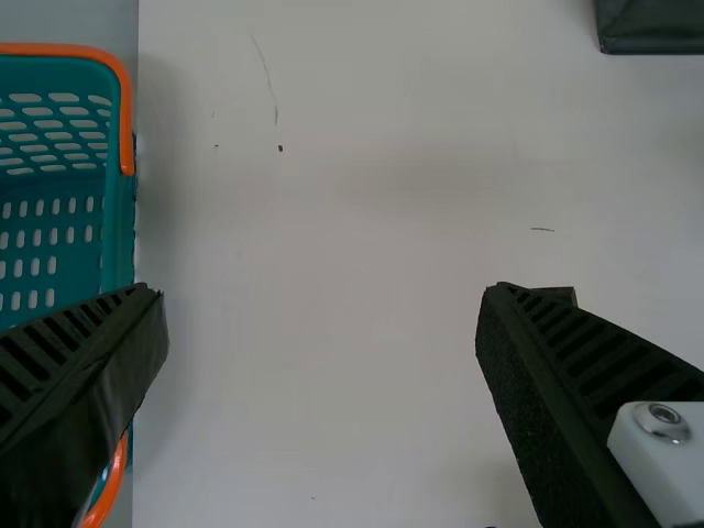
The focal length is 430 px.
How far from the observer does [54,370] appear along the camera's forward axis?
0.253 feet

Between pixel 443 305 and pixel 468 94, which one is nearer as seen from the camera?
pixel 443 305

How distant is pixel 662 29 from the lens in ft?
1.42

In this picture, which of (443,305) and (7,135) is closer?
(443,305)

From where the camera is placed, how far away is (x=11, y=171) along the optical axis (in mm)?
478

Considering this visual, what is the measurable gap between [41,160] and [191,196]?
226 mm

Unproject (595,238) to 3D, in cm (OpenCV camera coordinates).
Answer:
(23.2, -1.8, 40.6)

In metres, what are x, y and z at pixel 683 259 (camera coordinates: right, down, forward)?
(0.318, 0.002, 0.407)

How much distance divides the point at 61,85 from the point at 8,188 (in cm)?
20.3

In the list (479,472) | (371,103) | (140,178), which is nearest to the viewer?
(479,472)

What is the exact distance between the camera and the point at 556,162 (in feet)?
1.39

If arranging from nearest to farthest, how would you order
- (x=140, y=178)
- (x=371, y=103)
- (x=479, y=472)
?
(x=479, y=472), (x=140, y=178), (x=371, y=103)

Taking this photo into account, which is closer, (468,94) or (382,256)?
(382,256)

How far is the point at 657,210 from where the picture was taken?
1.370ft

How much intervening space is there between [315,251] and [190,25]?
0.27m

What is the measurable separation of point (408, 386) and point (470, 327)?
0.246 feet

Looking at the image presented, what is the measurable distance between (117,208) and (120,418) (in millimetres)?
260

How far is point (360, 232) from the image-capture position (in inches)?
15.26

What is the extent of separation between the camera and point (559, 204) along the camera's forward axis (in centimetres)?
41.1

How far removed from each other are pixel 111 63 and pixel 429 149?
28.4cm

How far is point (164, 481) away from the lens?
0.33 metres

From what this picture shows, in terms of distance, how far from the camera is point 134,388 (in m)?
0.09

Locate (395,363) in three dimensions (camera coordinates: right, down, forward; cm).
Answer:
(3.7, 9.0, 36.2)
